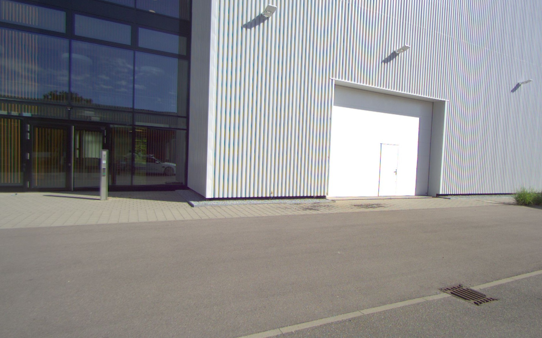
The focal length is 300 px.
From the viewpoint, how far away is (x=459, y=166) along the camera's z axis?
14559 millimetres

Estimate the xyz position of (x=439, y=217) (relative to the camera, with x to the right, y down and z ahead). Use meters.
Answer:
(4.92, 1.36, 8.59)

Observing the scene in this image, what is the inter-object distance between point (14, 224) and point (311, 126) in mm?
8555

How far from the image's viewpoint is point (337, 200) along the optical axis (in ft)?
35.4

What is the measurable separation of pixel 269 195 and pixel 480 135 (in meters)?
12.1

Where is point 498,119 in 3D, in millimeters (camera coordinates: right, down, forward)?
(12242, -2563, 15759)

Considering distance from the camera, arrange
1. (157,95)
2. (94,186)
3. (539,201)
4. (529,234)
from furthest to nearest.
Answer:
(539,201) > (157,95) > (94,186) > (529,234)

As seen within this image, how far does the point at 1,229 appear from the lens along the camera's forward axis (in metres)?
5.42

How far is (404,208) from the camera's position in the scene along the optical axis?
9.69m

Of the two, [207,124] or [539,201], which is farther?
[539,201]

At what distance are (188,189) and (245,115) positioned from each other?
4273 mm

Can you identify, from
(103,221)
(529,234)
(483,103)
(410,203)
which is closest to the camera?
(103,221)

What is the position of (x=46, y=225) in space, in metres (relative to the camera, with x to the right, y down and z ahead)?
(-4.36, 1.05, 5.86)

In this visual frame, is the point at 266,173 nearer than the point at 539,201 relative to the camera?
Yes

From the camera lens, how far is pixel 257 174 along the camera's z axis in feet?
33.0

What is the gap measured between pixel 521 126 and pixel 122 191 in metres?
20.8

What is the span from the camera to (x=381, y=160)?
13.2 metres

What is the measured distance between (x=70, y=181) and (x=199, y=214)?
21.4 ft

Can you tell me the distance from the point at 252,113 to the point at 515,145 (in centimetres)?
1598

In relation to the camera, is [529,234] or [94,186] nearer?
[529,234]

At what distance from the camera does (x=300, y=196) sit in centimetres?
1089

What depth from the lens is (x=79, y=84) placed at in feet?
36.1

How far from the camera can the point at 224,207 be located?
28.3 ft
